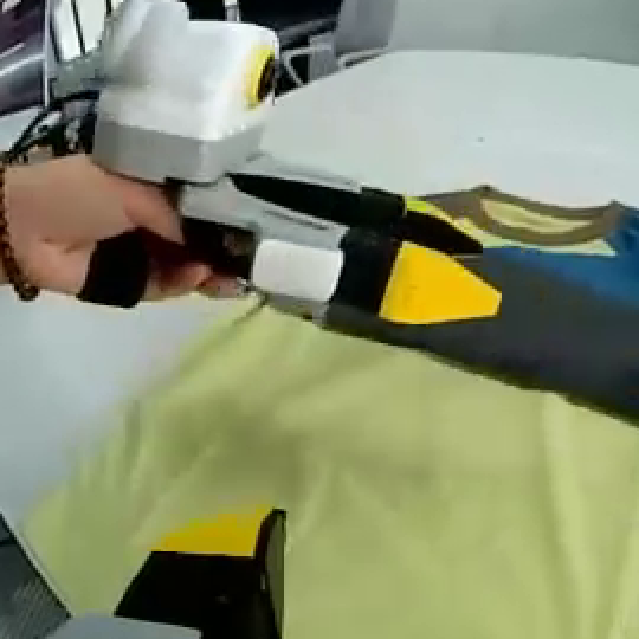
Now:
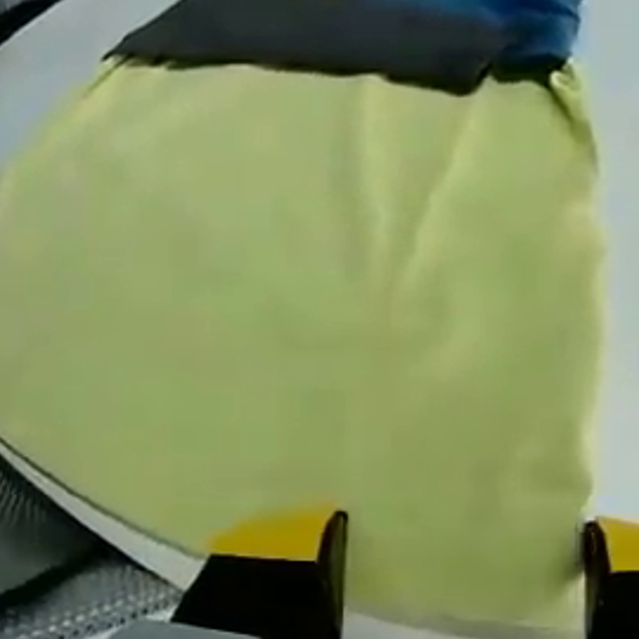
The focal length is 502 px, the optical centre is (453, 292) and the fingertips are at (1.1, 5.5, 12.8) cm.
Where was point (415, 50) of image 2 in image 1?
[595, 367]
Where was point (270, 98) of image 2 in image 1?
[451, 404]
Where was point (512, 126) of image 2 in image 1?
out of view
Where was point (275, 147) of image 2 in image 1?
[471, 482]
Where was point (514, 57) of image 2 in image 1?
out of view
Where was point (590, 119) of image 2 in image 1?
out of view
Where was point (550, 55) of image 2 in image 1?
out of view
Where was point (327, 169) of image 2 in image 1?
[529, 518]
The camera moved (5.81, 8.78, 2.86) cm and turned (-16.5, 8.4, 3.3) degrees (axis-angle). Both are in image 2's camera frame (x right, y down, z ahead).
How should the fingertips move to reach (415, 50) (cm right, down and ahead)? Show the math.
Same point in image 1: (595, 367)
Lens distortion: too large to triangulate
Estimated depth: about 25.6 cm
Right of the camera: about -2.1 cm
Down from the camera: about -13.5 cm
Offset = (right, down, depth) - fingertips = (-2.1, -13.5, 25.6) - (1.1, 5.5, 12.8) = (-3.2, -19.0, 12.8) cm
Between the fingers? no
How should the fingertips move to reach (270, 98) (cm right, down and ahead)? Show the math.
Same point in image 1: (451, 404)
Lens distortion: too large to triangulate
Estimated depth: about 23.8 cm
Right of the camera: about -9.6 cm
Down from the camera: about -10.3 cm
Offset = (right, down, depth) - fingertips = (-9.6, -10.3, 23.8) - (1.1, 5.5, 12.8) = (-10.7, -15.8, 11.0) cm
Between the fingers? no
